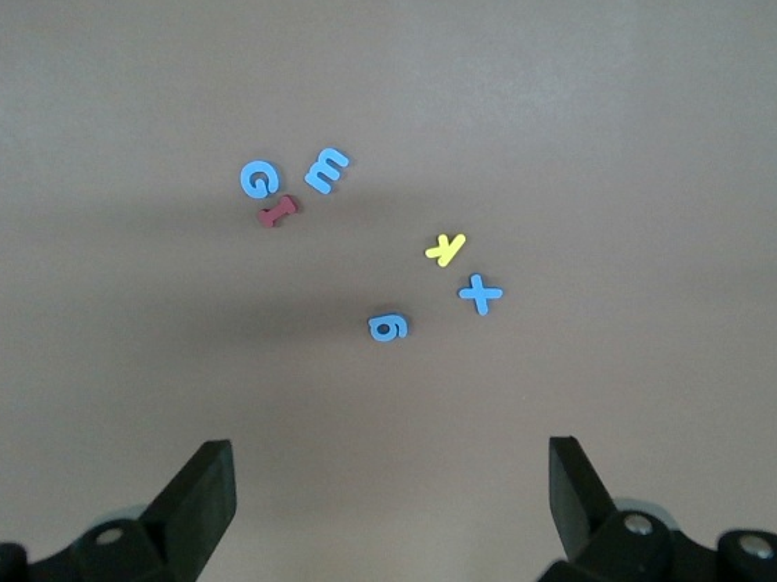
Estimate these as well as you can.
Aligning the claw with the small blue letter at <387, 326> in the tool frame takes 0.023 meters to the left and 0.045 meters down.
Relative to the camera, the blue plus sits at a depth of 0.474 meters.
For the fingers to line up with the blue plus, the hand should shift 0.062 meters to the right.
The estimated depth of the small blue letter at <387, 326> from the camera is 0.485 meters.
